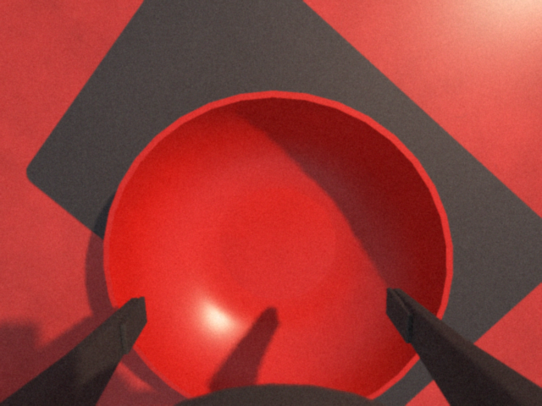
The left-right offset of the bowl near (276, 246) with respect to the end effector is 0.7 centimetres to the right.
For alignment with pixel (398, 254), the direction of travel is right.
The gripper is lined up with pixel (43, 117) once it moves 14.5 centimetres to the left and 8.3 centimetres up.
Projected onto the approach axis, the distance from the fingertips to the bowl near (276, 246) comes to 8.1 centimetres.
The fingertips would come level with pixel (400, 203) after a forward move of 5.1 centimetres.
